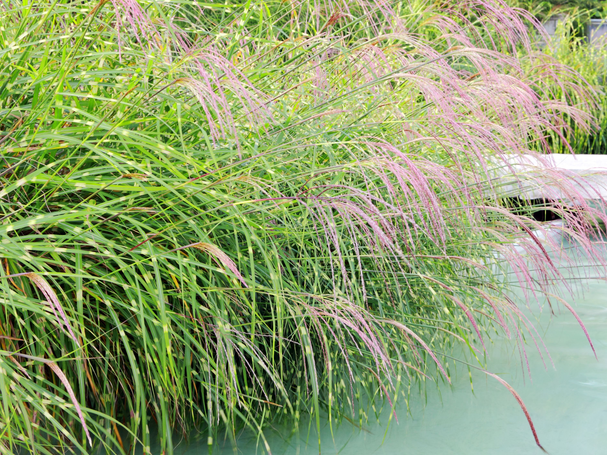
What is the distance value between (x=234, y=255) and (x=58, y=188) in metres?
0.42

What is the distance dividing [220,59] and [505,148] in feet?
3.35

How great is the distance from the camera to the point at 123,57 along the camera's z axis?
5.49 feet

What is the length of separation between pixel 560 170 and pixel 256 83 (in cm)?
90

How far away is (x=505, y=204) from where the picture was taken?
289cm

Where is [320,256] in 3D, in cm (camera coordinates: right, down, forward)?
(4, 7, 157)

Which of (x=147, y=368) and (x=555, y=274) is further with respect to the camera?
(x=555, y=274)

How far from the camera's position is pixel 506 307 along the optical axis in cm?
166

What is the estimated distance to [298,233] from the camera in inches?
58.7

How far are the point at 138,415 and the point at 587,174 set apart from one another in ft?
4.79

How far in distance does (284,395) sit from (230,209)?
47 cm

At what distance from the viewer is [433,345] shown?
193 cm

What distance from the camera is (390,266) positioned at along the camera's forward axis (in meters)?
1.55

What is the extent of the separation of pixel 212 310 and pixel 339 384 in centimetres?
44

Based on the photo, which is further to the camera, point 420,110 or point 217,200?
point 420,110

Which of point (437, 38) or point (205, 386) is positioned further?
point (437, 38)

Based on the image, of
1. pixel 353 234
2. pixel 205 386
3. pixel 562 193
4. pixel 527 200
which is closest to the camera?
pixel 353 234

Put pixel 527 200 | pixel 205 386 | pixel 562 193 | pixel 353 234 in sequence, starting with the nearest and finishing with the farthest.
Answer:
pixel 353 234 → pixel 205 386 → pixel 562 193 → pixel 527 200

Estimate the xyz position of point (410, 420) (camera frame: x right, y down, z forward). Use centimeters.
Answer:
(31, 56, 179)

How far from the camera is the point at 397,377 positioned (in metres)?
1.50

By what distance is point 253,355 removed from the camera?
1349 mm

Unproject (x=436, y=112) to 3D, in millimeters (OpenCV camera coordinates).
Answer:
(455, -395, 2099)

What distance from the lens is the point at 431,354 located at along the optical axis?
1.26 m
